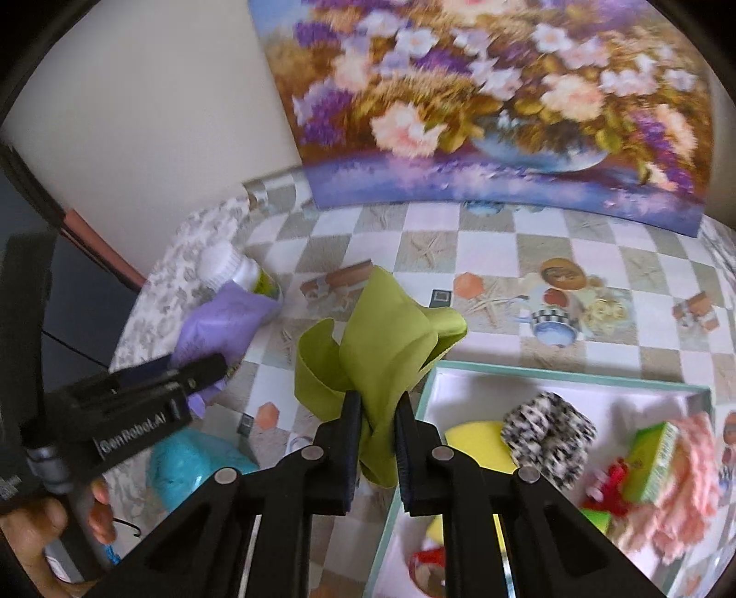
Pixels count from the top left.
Relative to the camera, the white tray at [570, 376] sits at a depth of eighteen centimetres.
The estimated distance from the lime-green cloth at [381, 340] to the spotted black-and-white roll at [547, 432] is twelve centimetres.
Seen from the camera, the spotted black-and-white roll at [547, 432] lies at a depth of fourteen centimetres.
The scene depth at point [276, 243] is thirty-nine centimetres.
Along the camera's viewing axis, the yellow sponge at [478, 444] is seventeen centimetres out.
Of the pair point [196, 316] and the lime-green cloth at [381, 340], the one farther out is point [196, 316].
